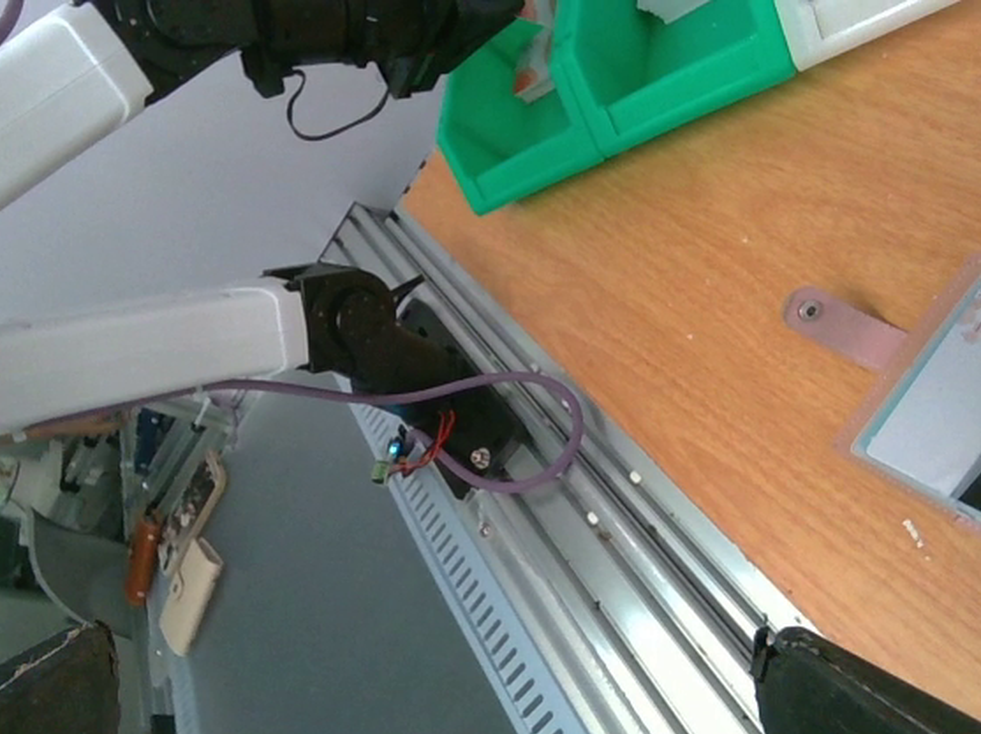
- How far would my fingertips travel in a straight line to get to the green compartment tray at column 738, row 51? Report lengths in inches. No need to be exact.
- around 16 in
